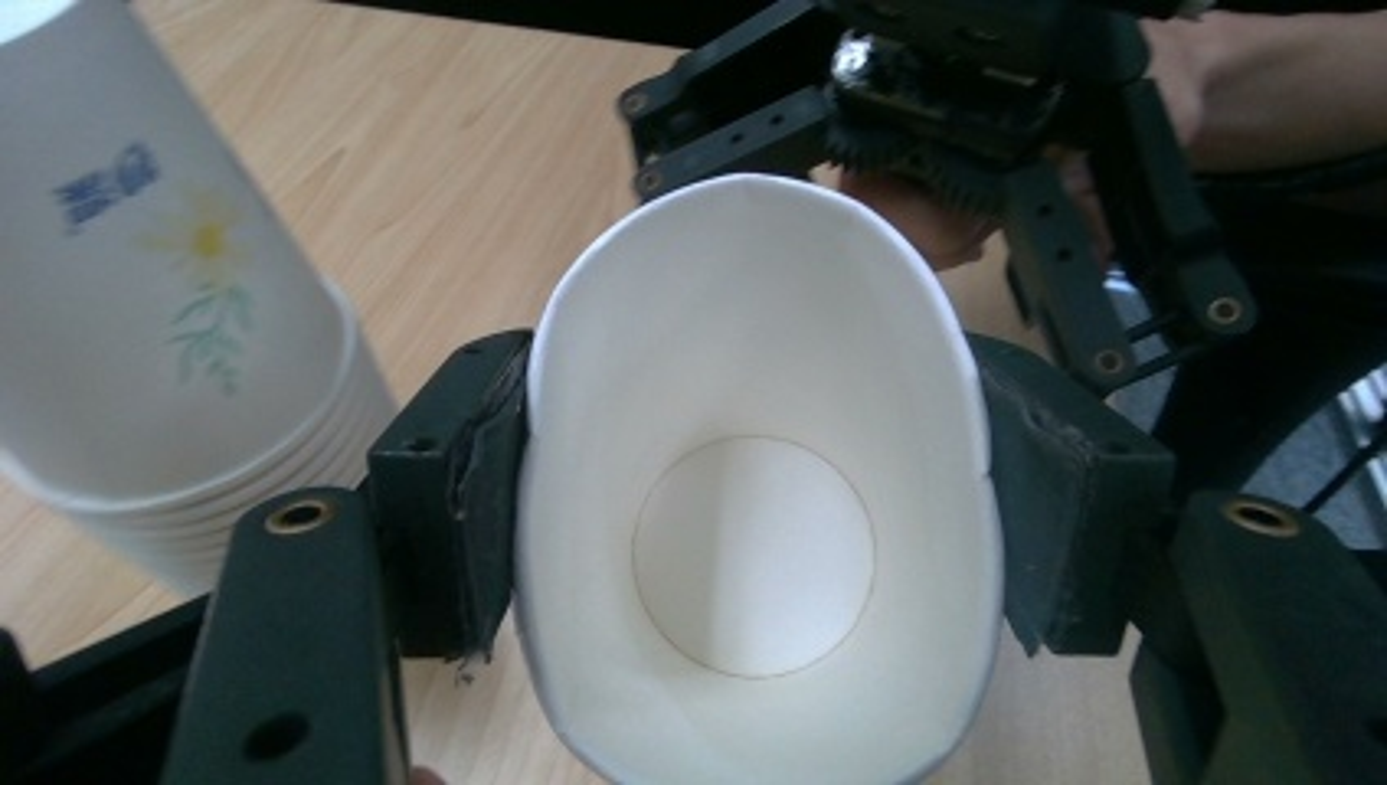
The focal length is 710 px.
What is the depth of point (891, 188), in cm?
17.1
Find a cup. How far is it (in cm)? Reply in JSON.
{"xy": [754, 541], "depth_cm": 13.0}
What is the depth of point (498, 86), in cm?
41.8
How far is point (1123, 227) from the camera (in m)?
0.154
